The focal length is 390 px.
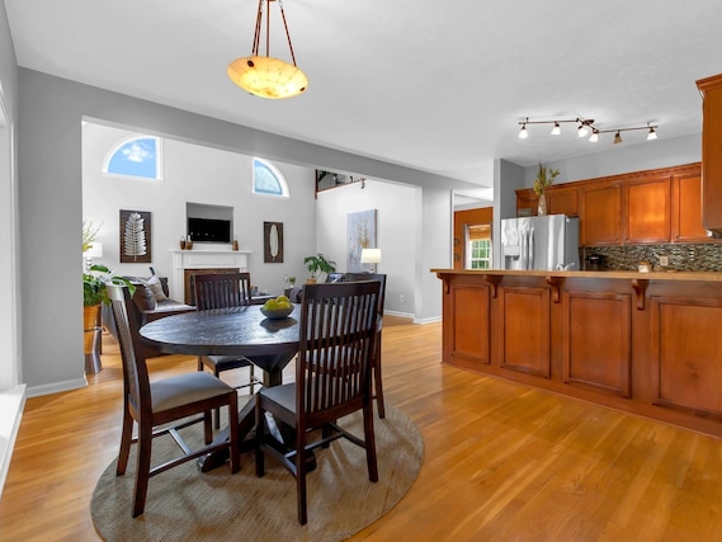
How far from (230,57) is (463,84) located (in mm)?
1845

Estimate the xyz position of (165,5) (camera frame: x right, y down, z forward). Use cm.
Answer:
(-113, -153, 228)

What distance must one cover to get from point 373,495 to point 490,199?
7.79m

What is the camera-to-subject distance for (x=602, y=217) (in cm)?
493

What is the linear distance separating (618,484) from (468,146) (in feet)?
13.4

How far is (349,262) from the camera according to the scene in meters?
8.19

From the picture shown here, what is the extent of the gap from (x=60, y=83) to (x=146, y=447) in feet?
10.0

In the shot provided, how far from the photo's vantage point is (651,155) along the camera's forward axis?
466 centimetres

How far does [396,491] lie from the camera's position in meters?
1.74

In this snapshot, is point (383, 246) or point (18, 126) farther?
point (383, 246)

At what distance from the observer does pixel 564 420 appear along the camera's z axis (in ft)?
8.26

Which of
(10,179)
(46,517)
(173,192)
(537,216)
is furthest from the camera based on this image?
(173,192)

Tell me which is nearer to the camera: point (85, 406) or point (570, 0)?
point (570, 0)

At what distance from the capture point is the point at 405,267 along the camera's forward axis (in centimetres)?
710

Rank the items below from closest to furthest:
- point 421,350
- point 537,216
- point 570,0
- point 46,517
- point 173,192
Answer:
point 46,517 → point 570,0 → point 421,350 → point 537,216 → point 173,192

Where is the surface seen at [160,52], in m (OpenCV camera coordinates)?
(-1.41, -1.54, 2.78)

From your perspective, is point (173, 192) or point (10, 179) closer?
point (10, 179)

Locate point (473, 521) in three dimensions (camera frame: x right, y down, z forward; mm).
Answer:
(461, 1018, 1565)

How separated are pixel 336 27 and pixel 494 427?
8.88 ft

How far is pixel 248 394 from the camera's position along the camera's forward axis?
307 cm

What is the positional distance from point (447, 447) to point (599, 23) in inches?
107

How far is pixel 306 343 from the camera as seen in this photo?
156 cm

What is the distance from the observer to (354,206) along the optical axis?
809 cm
